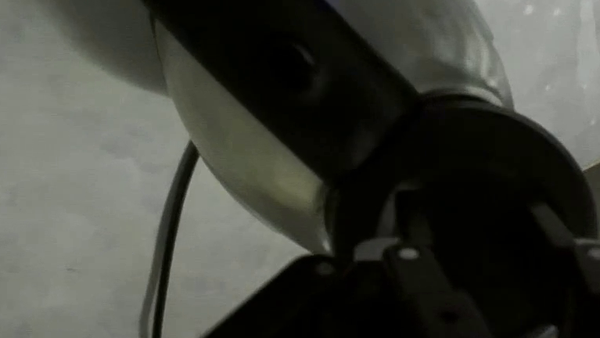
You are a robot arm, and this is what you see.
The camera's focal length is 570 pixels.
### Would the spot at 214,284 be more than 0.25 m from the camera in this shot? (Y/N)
Y

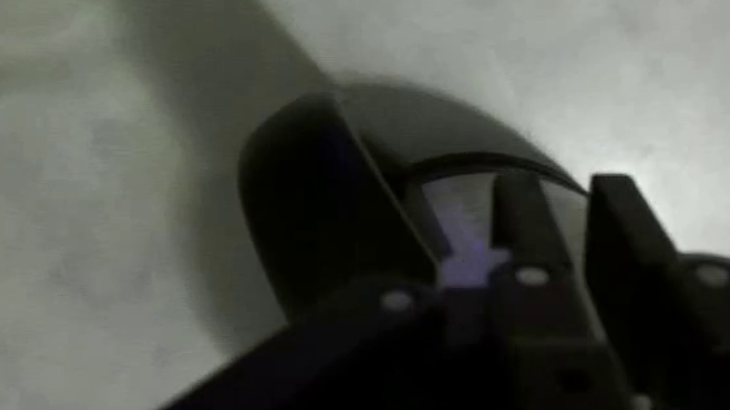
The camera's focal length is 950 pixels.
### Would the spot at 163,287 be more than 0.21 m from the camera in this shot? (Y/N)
Y

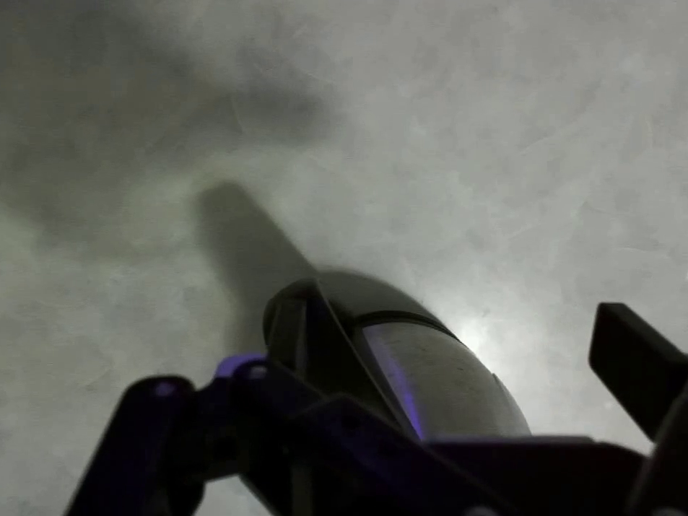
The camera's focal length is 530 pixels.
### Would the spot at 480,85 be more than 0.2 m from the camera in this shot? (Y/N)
Y

